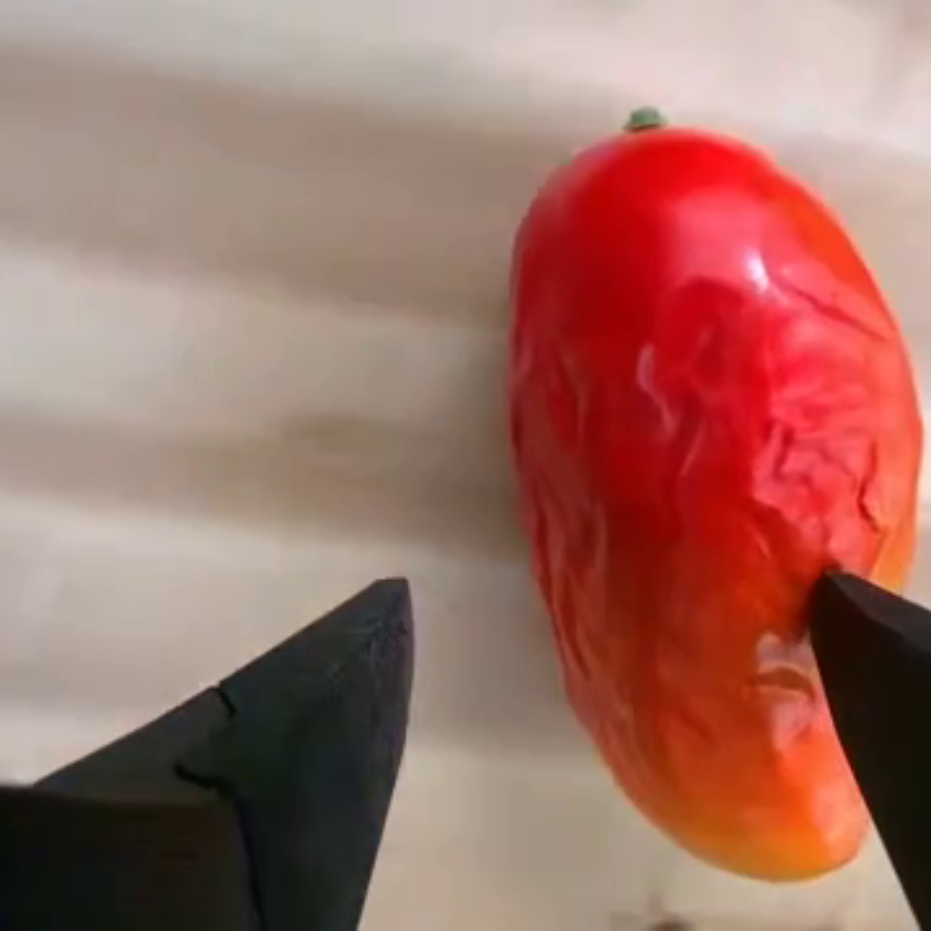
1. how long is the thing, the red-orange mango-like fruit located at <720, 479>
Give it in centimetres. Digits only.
9.9
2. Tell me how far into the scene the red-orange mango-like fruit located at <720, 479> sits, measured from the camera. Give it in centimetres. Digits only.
10.2
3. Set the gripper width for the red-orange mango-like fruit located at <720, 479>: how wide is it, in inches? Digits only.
2.2
